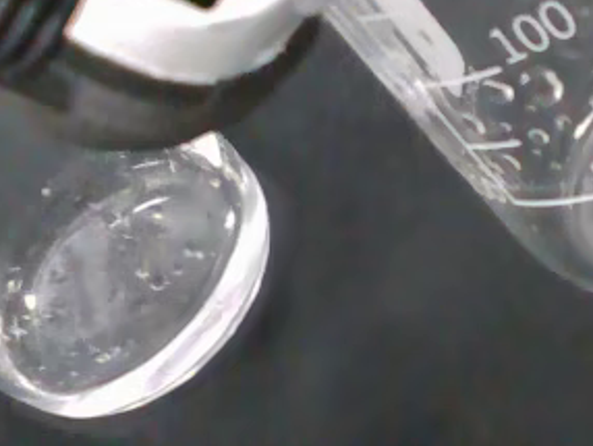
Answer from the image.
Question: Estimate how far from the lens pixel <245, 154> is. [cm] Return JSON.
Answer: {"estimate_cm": 26.3}

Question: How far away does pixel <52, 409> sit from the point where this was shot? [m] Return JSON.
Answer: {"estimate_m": 0.244}

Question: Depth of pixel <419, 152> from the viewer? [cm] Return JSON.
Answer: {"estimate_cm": 24.1}

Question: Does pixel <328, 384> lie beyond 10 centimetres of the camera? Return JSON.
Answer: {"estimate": true}

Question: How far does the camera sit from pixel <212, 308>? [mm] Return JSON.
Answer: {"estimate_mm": 239}

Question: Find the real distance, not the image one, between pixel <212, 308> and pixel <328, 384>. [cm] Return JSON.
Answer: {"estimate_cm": 3.0}

